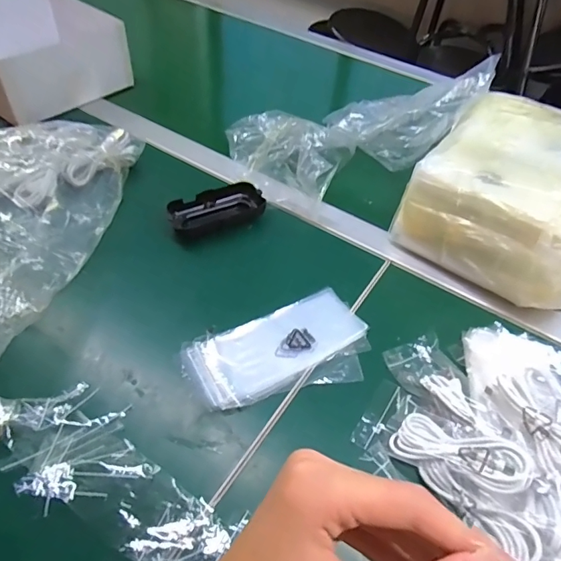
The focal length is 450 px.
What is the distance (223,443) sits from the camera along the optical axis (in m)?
0.371

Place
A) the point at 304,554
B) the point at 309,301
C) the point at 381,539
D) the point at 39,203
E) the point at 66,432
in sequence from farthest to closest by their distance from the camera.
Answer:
the point at 39,203 > the point at 309,301 > the point at 66,432 > the point at 381,539 > the point at 304,554

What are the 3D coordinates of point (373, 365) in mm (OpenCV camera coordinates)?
(86, 78, 418)

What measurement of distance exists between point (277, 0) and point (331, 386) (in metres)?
2.221

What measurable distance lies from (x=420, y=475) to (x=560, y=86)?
1.395 metres

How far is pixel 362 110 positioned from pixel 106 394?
51.6cm

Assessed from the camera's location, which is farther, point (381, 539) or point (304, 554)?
point (381, 539)

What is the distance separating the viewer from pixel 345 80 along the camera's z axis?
2.123 m

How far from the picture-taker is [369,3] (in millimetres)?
2135

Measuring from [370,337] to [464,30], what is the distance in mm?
1267

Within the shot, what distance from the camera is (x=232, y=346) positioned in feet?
1.403

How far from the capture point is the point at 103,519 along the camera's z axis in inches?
12.16

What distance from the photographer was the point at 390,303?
18.33 inches

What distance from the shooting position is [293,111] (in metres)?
2.279

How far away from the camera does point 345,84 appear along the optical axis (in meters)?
2.132

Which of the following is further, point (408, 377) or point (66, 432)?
point (408, 377)

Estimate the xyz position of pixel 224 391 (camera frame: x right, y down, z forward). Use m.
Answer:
(-0.048, 0.096, 0.392)

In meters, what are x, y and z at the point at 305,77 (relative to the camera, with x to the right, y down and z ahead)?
(0.121, -0.978, 2.190)

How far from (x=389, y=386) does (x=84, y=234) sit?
0.361m

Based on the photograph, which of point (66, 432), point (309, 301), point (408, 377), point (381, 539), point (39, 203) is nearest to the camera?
point (381, 539)

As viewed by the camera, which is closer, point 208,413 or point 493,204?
point 208,413

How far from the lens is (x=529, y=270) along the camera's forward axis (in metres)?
0.429

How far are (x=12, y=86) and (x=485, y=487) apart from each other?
0.656 m
